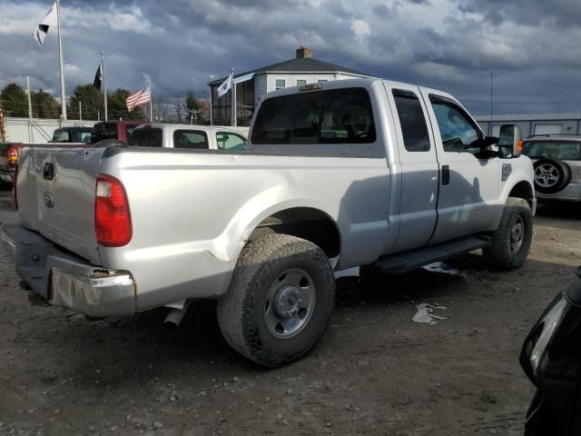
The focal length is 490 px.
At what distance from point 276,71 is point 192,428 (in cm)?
3257

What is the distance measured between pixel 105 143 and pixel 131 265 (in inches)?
53.0

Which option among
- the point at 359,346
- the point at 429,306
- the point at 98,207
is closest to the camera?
the point at 98,207

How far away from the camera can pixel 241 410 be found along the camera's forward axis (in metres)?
2.84

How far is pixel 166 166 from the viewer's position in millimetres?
2637

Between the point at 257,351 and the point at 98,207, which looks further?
the point at 257,351

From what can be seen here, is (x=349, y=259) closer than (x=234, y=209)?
No

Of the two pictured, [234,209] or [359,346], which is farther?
[359,346]

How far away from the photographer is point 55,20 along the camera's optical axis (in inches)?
1051

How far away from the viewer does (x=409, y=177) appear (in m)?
4.09

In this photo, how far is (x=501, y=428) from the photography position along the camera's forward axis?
2664 mm

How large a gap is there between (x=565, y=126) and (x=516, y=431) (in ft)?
82.4

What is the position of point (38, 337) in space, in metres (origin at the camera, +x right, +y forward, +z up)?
(-1.98, 3.84, -0.94)

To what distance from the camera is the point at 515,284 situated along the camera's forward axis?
209 inches

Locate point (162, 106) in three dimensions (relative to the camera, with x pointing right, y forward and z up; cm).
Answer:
(-1274, 4891, 1111)

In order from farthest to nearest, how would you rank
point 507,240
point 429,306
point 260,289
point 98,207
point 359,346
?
point 507,240 > point 429,306 > point 359,346 > point 260,289 > point 98,207

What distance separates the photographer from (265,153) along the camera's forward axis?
3.27m

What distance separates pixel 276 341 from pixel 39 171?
195 centimetres

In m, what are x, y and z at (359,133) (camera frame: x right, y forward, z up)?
(0.59, 4.19, 0.73)

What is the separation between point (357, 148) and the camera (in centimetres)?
418

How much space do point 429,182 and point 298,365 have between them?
1.99 m

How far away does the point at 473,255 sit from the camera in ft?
21.7

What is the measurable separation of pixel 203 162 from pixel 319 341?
1.73m
